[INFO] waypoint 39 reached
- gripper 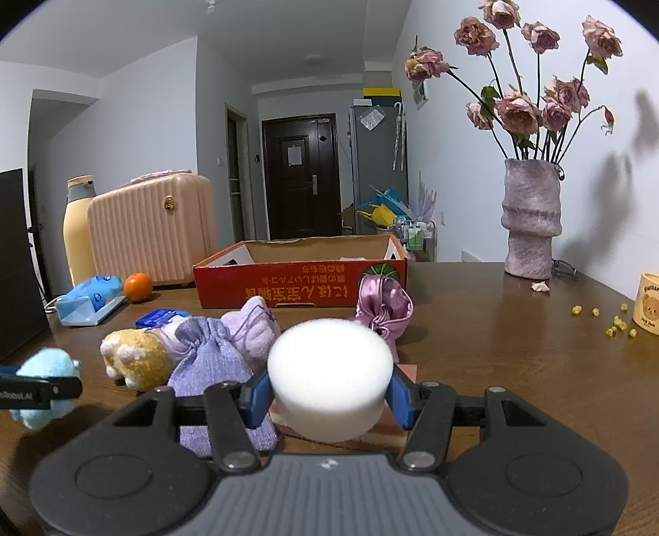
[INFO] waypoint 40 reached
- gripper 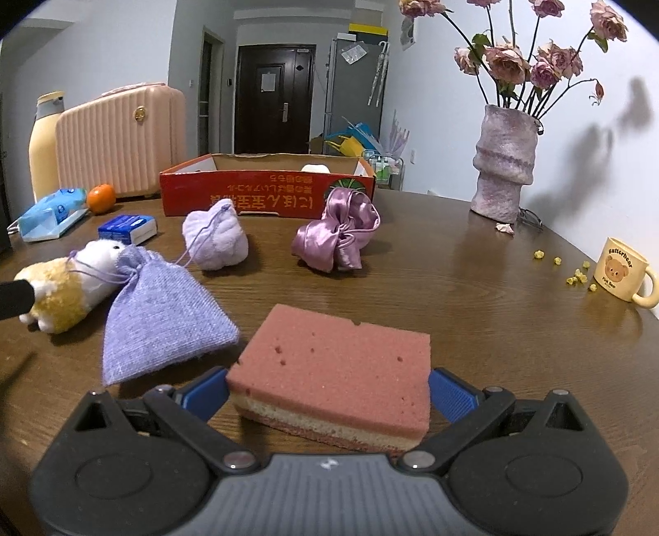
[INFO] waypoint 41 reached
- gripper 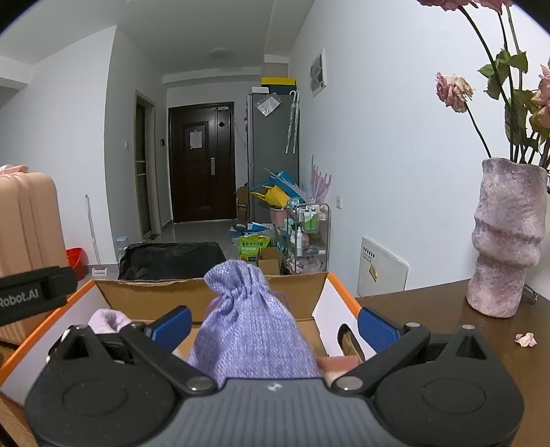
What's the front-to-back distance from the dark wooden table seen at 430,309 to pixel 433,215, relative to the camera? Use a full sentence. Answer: The camera's distance to pixel 433,215 is greater than its distance to the dark wooden table seen at 430,309 by 40.4 cm.
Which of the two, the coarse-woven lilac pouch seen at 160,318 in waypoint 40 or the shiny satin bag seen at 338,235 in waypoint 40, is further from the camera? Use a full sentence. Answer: For the coarse-woven lilac pouch seen at 160,318 in waypoint 40 versus the shiny satin bag seen at 338,235 in waypoint 40, the deeper object is the shiny satin bag.
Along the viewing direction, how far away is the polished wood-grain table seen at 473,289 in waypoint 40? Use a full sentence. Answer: The polished wood-grain table seen at 473,289 in waypoint 40 appears at a camera distance of 30.1 cm.
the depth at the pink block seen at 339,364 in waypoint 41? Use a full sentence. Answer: The distance from the camera to the pink block seen at 339,364 in waypoint 41 is 16.5 cm.
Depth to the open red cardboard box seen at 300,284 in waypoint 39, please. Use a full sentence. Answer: From where the picture was taken, the open red cardboard box seen at 300,284 in waypoint 39 is about 43.7 cm away.
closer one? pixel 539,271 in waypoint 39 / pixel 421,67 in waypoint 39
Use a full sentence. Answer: Of the two, pixel 539,271 in waypoint 39 and pixel 421,67 in waypoint 39, the one nearest the camera is pixel 421,67 in waypoint 39.
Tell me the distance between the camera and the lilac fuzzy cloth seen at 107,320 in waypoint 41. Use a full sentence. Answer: The camera is separated from the lilac fuzzy cloth seen at 107,320 in waypoint 41 by 22.1 cm.
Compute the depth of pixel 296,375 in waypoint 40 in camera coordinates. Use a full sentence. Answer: Pixel 296,375 in waypoint 40 sits 13.1 cm from the camera.
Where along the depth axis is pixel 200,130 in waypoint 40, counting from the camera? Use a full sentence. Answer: Relative to the camera, pixel 200,130 in waypoint 40 sits at a depth of 307.9 cm.
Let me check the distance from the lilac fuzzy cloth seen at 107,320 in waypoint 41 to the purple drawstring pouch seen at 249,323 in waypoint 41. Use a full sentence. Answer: The purple drawstring pouch seen at 249,323 in waypoint 41 lies at a distance from the lilac fuzzy cloth seen at 107,320 in waypoint 41 of about 18.3 cm.
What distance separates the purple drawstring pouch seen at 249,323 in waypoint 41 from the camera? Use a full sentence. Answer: The purple drawstring pouch seen at 249,323 in waypoint 41 appears at a camera distance of 14.5 cm.
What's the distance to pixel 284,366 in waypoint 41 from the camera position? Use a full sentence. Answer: The picture puts pixel 284,366 in waypoint 41 at a depth of 13.0 cm.
